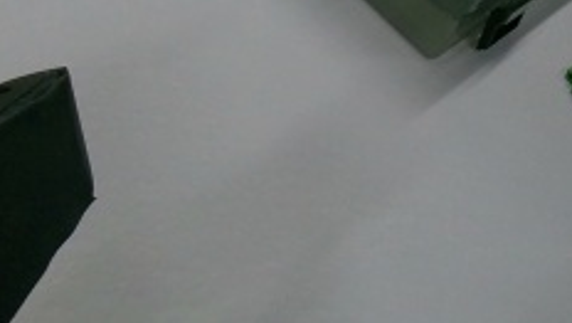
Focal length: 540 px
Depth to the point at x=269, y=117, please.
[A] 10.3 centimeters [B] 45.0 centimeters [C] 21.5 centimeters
C
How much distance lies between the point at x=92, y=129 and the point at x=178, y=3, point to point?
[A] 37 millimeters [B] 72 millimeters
B
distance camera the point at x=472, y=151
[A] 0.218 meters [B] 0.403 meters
A
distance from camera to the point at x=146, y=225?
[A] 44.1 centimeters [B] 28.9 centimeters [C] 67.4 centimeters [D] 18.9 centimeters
D
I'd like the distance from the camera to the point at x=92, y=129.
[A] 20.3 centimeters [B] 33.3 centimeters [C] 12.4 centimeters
A
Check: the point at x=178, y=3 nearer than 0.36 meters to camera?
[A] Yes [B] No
A
